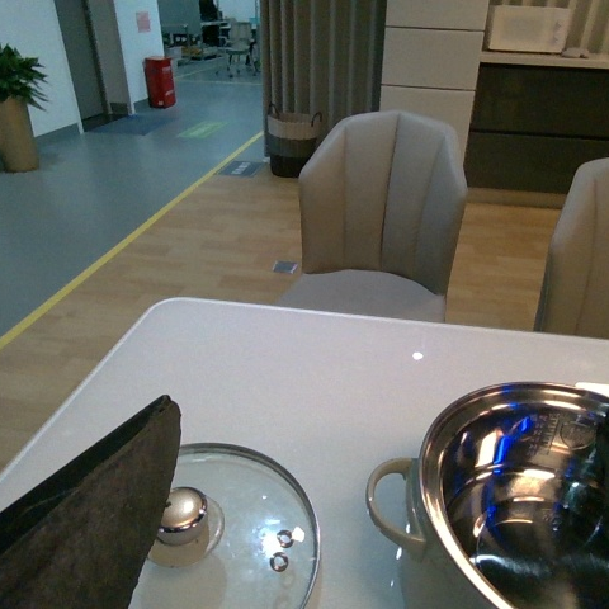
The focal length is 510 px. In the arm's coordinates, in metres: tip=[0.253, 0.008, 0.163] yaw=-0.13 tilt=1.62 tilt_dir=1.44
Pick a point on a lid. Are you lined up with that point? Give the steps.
Lid: pixel (263, 557)
Spot straight below the gripper: below the picture
Gap right in the picture ≈ -0.066 m
Gap up in the picture ≈ 0.217 m
Picture right, in the arm's axes = (cos(yaw), sin(yaw)) = (cos(-0.13), sin(-0.13)) = (0.992, -0.130)
Picture up, in the arm's axes = (-sin(yaw), cos(yaw)) = (0.130, 0.992)
Move = gap right × picture right + gap up × picture up = -0.066 × (0.992, -0.130) + 0.217 × (0.130, 0.992) = (-0.037, 0.224) m
New position = tip + move = (0.253, 0.008) + (-0.037, 0.224) = (0.216, 0.232) m
Distance to move = √((-0.037)² + 0.224²) = 0.227 m
Lined up (within 0.02 m)? 0.227 ≥ 0.02, so no
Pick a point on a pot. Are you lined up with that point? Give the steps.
Pot: pixel (509, 532)
Spot straight below the gripper: below the picture
Gap right in the picture ≈ 0.143 m
Gap up in the picture ≈ 0.210 m
Picture right, in the arm's axes = (cos(yaw), sin(yaw)) = (cos(-0.13), sin(-0.13)) = (0.992, -0.130)
Picture up, in the arm's axes = (-sin(yaw), cos(yaw)) = (0.130, 0.992)
Move = gap right × picture right + gap up × picture up = 0.143 × (0.992, -0.130) + 0.210 × (0.130, 0.992) = (0.169, 0.190) m
New position = tip + move = (0.253, 0.008) + (0.169, 0.190) = (0.422, 0.198) m
Distance to move = √(0.169² + 0.190²) = 0.254 m
Lined up (within 0.02 m)? 0.254 ≥ 0.02, so no
